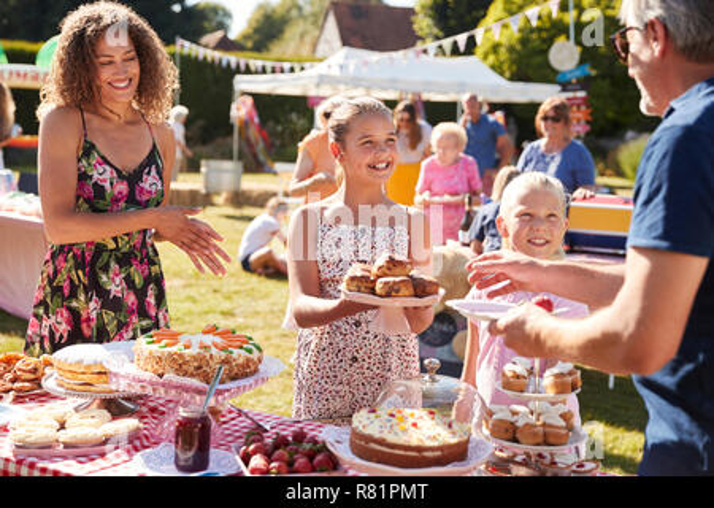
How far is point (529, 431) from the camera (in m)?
2.037
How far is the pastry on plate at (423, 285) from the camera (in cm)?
223.6
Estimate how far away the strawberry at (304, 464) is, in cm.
188.6
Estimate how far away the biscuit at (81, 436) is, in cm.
212.7
